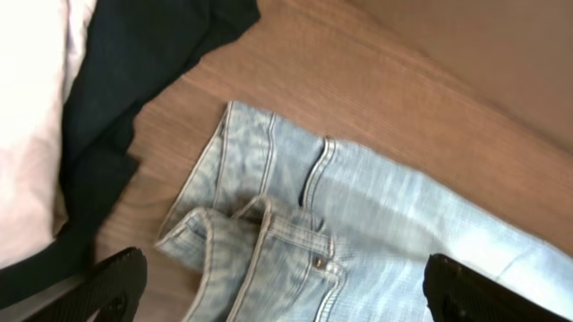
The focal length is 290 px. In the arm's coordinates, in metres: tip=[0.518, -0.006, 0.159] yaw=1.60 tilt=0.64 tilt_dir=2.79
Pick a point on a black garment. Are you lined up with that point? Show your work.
Black garment: pixel (152, 36)
Spot straight below the gripper: (234, 224)
Error right in the image ≈ -0.071 m
Error up in the image ≈ 0.145 m
Image right, in the arm's axes = (cos(yaw), sin(yaw)) = (cos(1.60), sin(1.60)) = (-0.029, 1.000)
Image up, in the arm's axes = (-sin(yaw), cos(yaw)) = (-1.000, -0.029)
Move = error right · image right + error up · image up = -0.071 · (-0.029, 1.000) + 0.145 · (-1.000, -0.029) = (-0.143, -0.075) m
Goal = tip + move = (0.518, -0.006) + (-0.143, -0.075) = (0.375, -0.081) m
Length of the move = √((-0.143)² + (-0.075)²) = 0.161 m
Lined up (within 0.02 m)? 0.161 ≥ 0.02, so no
